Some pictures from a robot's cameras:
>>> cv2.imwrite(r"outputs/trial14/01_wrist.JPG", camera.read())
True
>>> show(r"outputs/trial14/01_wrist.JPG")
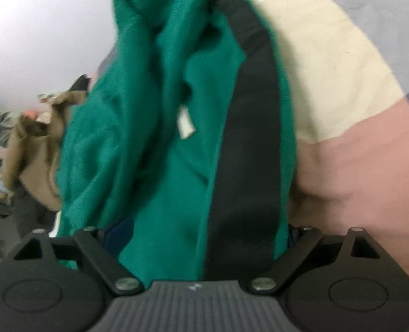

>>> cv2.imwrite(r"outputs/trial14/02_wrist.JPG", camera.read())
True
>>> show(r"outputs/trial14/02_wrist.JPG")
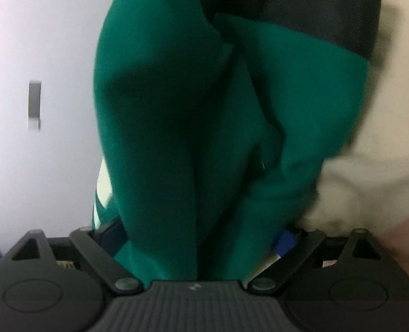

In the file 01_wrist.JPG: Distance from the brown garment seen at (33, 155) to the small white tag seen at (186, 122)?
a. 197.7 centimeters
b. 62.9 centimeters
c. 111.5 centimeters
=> b. 62.9 centimeters
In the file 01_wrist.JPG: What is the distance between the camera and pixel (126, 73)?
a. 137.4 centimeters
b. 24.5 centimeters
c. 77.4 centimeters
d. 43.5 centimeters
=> b. 24.5 centimeters
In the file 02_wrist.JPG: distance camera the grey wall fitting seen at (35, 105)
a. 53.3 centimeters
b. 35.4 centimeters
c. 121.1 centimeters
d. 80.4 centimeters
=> c. 121.1 centimeters
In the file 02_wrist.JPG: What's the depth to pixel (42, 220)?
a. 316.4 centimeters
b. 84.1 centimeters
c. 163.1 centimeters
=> c. 163.1 centimeters
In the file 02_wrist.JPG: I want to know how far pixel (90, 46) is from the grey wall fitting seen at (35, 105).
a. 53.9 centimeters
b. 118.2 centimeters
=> a. 53.9 centimeters
